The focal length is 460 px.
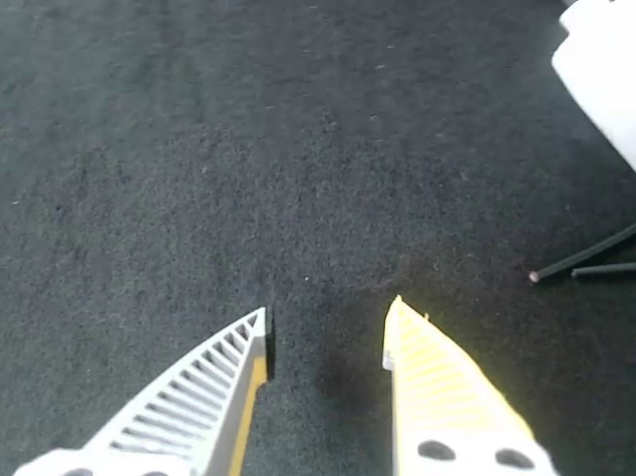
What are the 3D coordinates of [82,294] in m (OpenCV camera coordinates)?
(-0.086, 0.021, 0.166)

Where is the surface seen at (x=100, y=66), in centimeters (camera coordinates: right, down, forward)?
(-8.8, -7.0, 18.4)

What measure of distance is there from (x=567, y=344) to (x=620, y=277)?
0.96 inches

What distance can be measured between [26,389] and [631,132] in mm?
217

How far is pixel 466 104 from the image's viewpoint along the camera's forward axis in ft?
0.493

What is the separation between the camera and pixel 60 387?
162mm

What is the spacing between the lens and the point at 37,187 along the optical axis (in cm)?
17.9

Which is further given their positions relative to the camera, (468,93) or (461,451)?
(468,93)

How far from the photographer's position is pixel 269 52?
0.554 ft

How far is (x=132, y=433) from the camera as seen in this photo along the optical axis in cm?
7.9

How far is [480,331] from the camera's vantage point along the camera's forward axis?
5.40 inches

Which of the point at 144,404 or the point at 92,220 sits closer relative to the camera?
the point at 144,404

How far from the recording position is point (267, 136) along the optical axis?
0.163 metres

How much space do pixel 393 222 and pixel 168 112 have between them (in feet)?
0.314

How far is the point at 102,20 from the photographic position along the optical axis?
0.615 feet

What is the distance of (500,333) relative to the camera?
13.6 centimetres

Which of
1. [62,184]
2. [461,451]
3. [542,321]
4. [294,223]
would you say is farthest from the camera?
[62,184]

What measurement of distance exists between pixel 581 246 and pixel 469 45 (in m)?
0.074

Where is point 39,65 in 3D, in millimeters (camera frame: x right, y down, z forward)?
(-118, -73, 190)

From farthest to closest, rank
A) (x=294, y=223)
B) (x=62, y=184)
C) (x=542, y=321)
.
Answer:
(x=62, y=184) > (x=294, y=223) > (x=542, y=321)

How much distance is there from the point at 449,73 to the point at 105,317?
5.76 inches

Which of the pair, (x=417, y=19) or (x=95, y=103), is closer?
(x=417, y=19)

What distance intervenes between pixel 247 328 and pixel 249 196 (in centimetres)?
6.2
